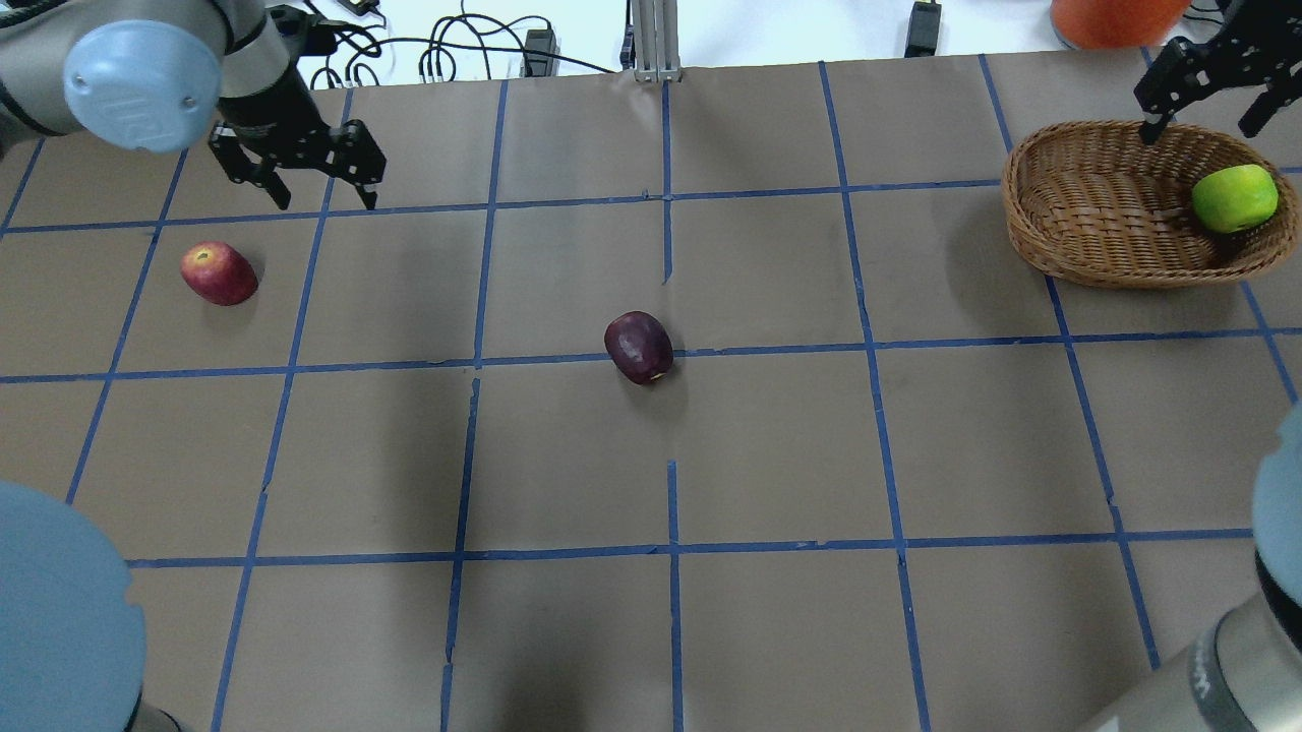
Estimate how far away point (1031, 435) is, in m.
0.820
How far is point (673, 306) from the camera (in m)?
0.911
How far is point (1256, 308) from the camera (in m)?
0.868
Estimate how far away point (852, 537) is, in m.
0.780
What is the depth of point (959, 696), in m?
0.714
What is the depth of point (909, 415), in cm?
83.4
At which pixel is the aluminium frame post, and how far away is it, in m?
(654, 22), 0.973 m
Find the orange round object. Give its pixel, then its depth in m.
(1089, 24), 1.102 m
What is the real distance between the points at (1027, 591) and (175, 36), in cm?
87.5
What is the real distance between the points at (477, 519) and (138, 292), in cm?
59.4
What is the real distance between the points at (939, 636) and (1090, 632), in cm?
15.3
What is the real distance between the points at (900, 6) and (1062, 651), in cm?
103.1
